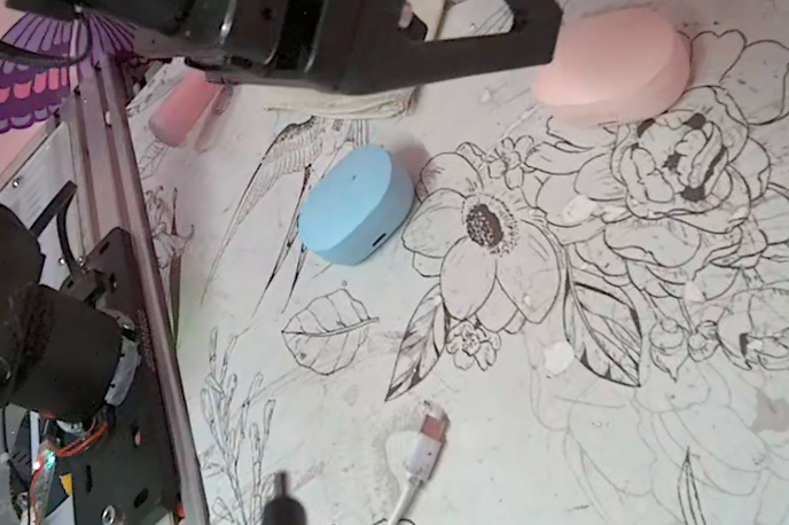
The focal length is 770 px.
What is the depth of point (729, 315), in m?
0.257
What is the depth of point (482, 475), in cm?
29.0
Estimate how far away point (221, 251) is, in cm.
46.4
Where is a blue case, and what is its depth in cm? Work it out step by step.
Location: (353, 212)
Edges: (313, 251), (399, 165)
Size in the image = √((399 - 313)² + (251 - 165)²) = 122 px
Actual size ≈ 5.6 cm
Depth = focal length × actual size / size in the image = 770 × 5.6 / 122 = 35.3 cm
